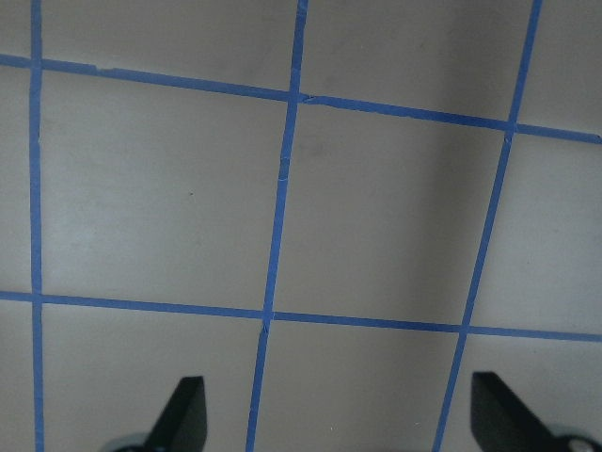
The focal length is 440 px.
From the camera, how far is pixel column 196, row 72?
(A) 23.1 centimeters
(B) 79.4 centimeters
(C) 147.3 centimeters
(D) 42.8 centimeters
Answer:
D
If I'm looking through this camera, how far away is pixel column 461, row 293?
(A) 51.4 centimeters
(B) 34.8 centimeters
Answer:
A
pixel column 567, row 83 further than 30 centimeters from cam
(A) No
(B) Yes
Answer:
B
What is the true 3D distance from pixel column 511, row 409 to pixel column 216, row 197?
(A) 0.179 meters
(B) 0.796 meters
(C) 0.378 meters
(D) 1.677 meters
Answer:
C
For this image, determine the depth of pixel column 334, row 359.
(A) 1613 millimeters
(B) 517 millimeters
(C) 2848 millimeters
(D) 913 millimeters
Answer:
B
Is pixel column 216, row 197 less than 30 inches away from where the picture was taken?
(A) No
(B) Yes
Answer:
B
